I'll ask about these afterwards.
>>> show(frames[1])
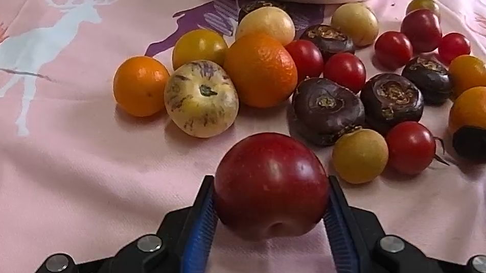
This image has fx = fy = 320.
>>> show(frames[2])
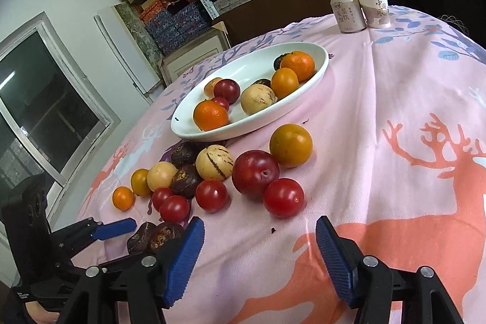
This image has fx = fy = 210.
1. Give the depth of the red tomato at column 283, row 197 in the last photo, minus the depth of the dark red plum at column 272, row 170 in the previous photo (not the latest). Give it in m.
0.042 m
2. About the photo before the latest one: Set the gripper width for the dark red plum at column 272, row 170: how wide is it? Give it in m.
0.040 m
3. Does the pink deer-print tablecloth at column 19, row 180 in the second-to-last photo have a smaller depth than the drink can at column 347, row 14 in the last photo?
Yes
